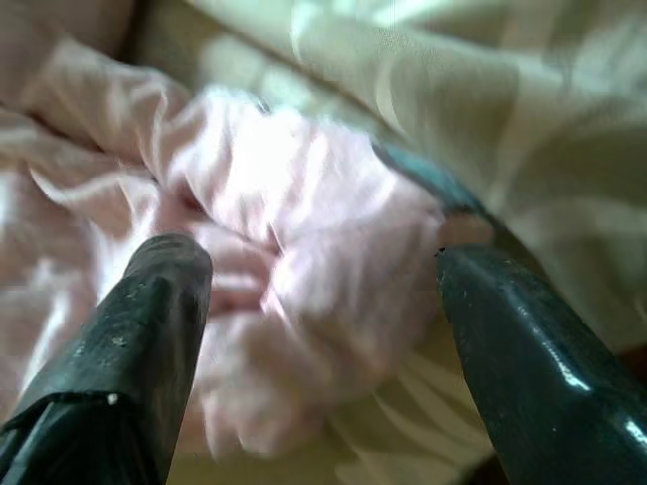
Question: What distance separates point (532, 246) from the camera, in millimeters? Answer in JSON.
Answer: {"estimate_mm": 118}

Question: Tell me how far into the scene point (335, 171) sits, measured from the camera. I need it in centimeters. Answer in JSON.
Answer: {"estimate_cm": 12.0}

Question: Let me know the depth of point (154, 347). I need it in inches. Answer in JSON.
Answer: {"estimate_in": 2.4}

